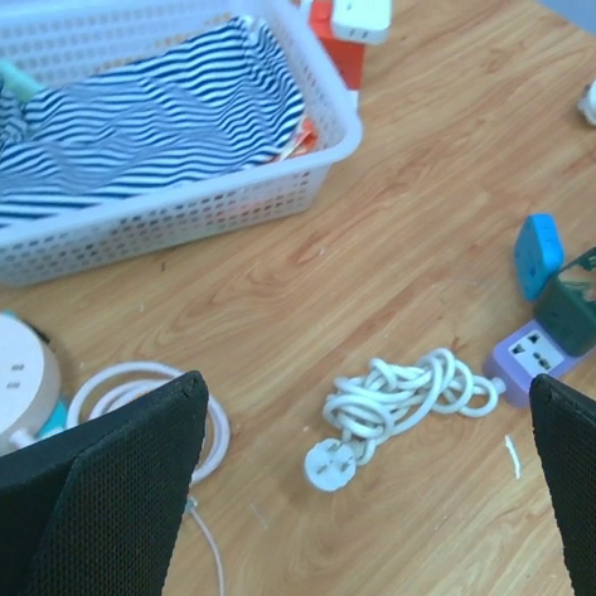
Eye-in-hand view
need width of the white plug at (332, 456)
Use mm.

Roughly 34 mm

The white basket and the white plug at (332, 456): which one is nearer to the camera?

The white plug

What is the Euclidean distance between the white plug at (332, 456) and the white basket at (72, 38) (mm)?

Roughly 455 mm

